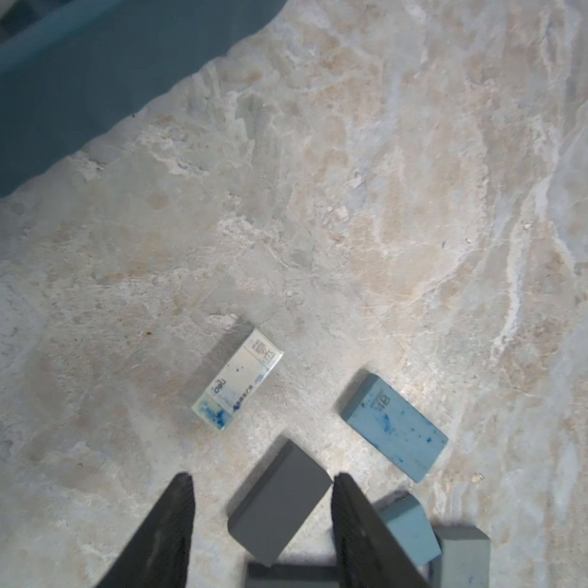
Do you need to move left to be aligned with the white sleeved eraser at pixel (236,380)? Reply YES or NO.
YES

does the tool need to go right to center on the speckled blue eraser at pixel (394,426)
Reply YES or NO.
YES

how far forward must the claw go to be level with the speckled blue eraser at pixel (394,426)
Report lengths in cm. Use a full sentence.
Ignoring sideways offset, the speckled blue eraser at pixel (394,426) is ahead of the fingertips along the tool axis by 4.7 centimetres.

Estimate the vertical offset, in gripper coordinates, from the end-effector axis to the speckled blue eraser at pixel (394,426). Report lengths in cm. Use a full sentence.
The TCP, moving up or down in the tool frame to center on the speckled blue eraser at pixel (394,426), needs to go 2.8 centimetres down.

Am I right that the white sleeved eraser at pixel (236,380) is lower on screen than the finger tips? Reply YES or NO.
NO.

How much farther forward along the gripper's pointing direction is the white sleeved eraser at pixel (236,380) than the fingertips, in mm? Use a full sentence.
Moving straight along its axis, the tool tip reaches the level of the white sleeved eraser at pixel (236,380) after 48 millimetres.

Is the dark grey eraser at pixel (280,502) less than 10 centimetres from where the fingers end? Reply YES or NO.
YES

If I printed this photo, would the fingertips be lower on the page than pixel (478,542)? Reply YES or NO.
NO.

